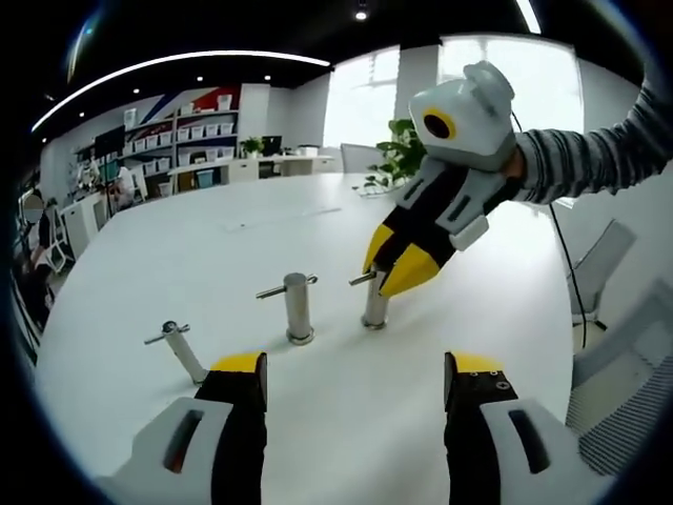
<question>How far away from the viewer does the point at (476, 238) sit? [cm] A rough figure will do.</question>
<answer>around 15 centimetres</answer>
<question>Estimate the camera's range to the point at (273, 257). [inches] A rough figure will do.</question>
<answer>around 13 inches</answer>
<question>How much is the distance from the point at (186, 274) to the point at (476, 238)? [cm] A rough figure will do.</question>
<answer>around 35 centimetres</answer>
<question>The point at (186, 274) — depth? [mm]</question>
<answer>around 257 millimetres</answer>
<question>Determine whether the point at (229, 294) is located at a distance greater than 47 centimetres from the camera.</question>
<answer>no</answer>
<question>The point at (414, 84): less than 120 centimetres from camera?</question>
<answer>no</answer>
